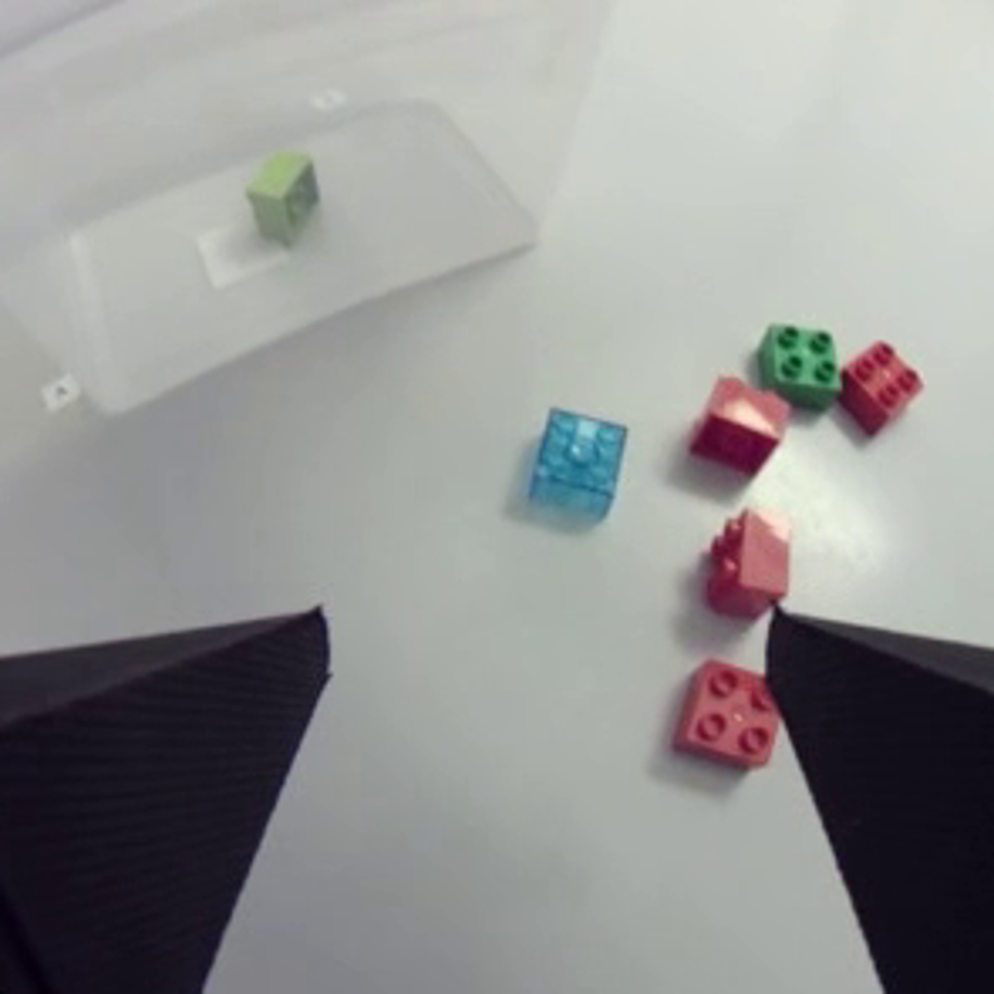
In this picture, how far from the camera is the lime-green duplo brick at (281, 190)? 0.247 metres
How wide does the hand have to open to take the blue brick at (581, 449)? 0.032 metres
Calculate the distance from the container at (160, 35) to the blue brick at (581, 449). 0.203 metres
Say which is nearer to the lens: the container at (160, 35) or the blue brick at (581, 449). The container
